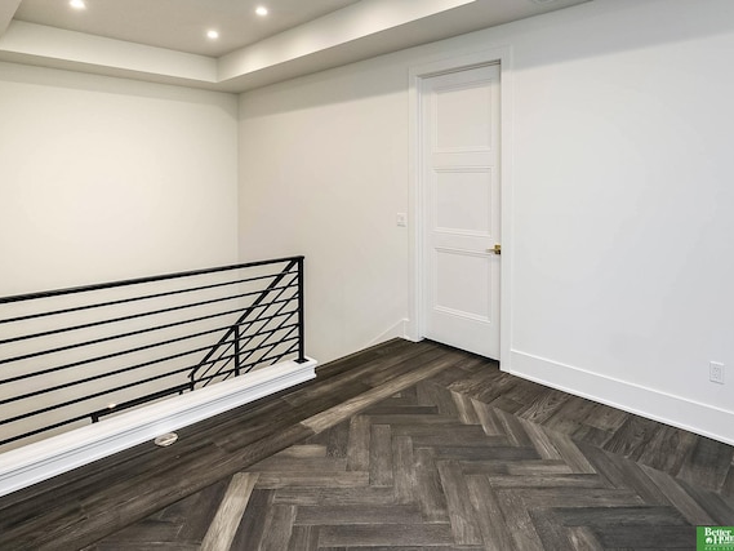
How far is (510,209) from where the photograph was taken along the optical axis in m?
3.47

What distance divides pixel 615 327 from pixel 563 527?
4.74ft

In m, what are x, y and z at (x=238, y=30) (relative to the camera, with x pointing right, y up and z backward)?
(-1.11, 2.11, -4.34)

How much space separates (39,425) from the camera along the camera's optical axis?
4.94 m

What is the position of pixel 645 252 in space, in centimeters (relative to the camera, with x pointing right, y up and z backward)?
(160, 13, -285)

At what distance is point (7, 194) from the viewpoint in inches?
182

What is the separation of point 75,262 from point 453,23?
417cm

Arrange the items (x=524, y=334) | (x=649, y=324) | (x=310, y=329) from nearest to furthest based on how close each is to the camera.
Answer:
1. (x=649, y=324)
2. (x=524, y=334)
3. (x=310, y=329)

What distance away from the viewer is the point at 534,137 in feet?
10.8

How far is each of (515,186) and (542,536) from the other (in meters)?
2.23

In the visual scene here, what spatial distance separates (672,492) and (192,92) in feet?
18.6

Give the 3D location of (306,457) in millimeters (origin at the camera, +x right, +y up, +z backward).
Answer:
(-306, -922, -2551)

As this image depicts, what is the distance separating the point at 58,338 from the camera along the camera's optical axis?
492 cm

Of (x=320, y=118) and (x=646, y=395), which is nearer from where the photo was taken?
(x=646, y=395)

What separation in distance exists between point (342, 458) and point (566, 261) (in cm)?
187

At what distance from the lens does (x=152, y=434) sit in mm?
2827

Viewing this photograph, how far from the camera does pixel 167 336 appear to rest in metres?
5.68

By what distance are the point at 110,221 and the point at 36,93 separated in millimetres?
1308

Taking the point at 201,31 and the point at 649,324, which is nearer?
the point at 649,324

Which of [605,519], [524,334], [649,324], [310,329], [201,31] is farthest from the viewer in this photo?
[310,329]

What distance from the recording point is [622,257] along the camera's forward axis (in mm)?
2955

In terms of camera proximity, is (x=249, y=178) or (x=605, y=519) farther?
(x=249, y=178)

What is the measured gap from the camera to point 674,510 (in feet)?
6.85
